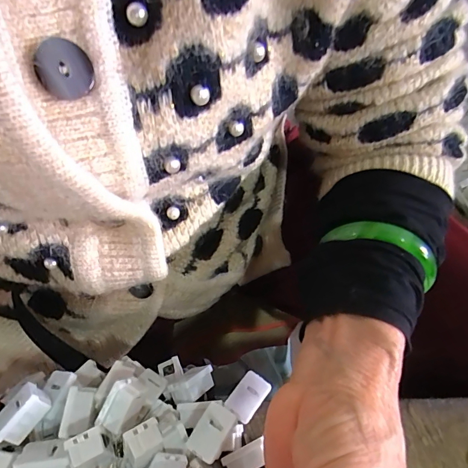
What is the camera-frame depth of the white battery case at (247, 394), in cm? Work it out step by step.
Edges: (266, 381), (237, 420)
True size parallel to the image plane ≈ 2.9 cm
Size in pixels = √((266 - 237)² + (420 - 381)²) = 49 px
Focal length ≈ 370 px
Distance from the camera = focal length · true size / size in pixels = 370 · 2.9 / 49 = 21.9 cm
